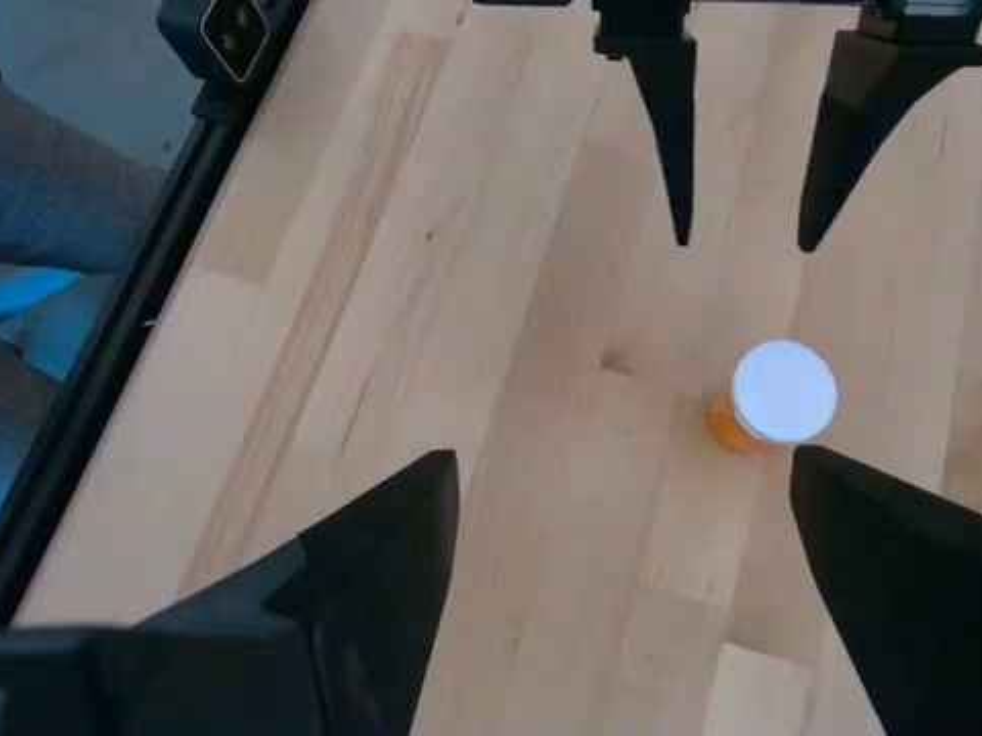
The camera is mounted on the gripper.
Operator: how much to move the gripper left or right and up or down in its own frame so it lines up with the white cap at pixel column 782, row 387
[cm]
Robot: Right by 8 cm, down by 5 cm.
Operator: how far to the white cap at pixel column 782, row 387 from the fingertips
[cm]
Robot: ~20 cm.
